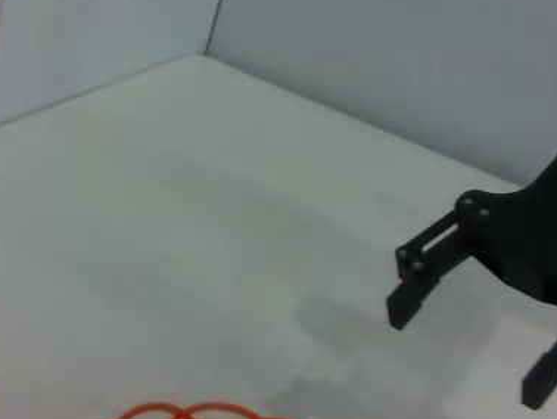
Question: depth from camera for the spot at pixel [503, 163]
I need it in cm. Just the number.
Answer: 98.2

Question: Say whether the spot at pixel [451, 132] sits closer to the lens than the spot at pixel [117, 22] does. Write 1 for yes and 0 for no.
Answer: 0

Question: Which of the two, the spot at pixel [345, 126] or the spot at pixel [313, 334], is further from the camera?
Answer: spot at pixel [345, 126]

Question: How far is the spot at pixel [257, 382] from me, looking through this camera, in cm? Just the number.
Answer: 52.5

Question: Please report the distance between the lens and the spot at pixel [39, 86]. I need it in cm. Just the number.
Answer: 73.5

Question: The spot at pixel [503, 163] is how far from the spot at pixel [313, 334], in cm? Just the number.
Answer: 46.5

